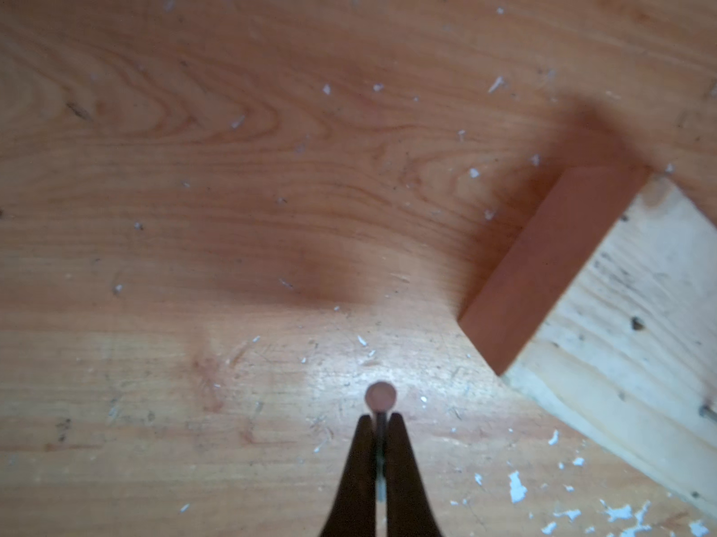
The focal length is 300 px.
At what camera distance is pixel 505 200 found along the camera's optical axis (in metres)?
0.122

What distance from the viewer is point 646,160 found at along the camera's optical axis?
123 mm

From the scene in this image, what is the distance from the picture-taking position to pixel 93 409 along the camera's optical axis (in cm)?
13.4

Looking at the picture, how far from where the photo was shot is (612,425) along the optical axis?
10.5 cm

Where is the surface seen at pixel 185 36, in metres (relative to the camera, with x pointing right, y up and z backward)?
(-0.057, 0.072, -0.103)

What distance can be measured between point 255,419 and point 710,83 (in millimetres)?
244

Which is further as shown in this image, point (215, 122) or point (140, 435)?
point (140, 435)

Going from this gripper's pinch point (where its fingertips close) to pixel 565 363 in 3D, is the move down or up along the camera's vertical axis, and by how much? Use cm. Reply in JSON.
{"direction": "up", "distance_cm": 1.8}

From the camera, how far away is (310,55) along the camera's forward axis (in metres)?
0.106

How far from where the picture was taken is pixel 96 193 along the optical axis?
0.373ft

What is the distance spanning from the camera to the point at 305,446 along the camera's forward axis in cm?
14.5

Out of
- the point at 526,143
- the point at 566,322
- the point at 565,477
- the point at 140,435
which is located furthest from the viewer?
the point at 565,477

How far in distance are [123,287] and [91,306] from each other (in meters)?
0.014

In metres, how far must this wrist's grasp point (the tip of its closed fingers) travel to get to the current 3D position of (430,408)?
0.058

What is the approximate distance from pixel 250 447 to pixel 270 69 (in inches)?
5.81

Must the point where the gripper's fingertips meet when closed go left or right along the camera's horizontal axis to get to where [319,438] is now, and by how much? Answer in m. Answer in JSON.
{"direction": "left", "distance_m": 0.025}

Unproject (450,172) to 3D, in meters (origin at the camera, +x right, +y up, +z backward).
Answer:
(0.037, 0.037, -0.118)

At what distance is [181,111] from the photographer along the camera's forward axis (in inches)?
4.28

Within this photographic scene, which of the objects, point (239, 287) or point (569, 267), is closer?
point (569, 267)

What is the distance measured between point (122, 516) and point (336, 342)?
4.85 inches

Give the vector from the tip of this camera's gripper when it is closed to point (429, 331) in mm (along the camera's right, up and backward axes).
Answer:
(25, 21, -39)

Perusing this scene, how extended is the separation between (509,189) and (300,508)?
172mm

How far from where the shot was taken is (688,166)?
0.409 ft

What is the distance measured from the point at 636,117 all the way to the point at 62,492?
0.289m

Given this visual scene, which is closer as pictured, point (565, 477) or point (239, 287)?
point (239, 287)

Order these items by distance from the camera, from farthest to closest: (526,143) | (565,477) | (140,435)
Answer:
(565,477), (140,435), (526,143)

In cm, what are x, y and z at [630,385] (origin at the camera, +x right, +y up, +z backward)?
(9.8, -3.9, -10.1)
